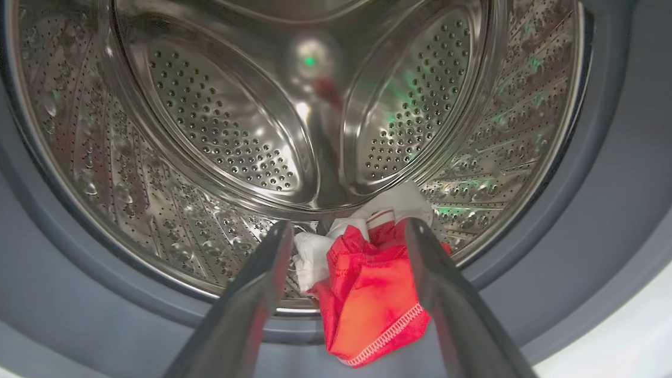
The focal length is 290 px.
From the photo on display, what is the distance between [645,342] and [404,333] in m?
0.14

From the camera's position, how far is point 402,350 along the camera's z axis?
212 millimetres

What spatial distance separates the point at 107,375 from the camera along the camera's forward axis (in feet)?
0.54

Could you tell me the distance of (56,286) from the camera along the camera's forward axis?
160 millimetres

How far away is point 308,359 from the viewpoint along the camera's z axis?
221 mm

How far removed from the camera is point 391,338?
0.20 meters

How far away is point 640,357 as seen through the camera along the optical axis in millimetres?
154

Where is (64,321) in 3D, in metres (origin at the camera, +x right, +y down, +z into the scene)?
(-0.147, 0.072, 0.157)

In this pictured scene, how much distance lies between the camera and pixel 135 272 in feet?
0.70

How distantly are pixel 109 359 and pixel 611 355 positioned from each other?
286 mm

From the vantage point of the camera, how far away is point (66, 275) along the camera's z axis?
0.17m

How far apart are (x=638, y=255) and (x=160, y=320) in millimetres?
273

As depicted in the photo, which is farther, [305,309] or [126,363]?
[305,309]

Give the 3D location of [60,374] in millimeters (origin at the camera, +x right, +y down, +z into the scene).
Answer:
(-138, 93, 144)

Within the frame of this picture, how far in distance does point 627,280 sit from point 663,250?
20 millimetres

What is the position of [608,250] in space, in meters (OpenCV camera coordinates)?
(0.127, 0.029, 0.127)

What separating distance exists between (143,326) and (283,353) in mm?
99

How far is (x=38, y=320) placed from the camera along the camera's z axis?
0.14 meters
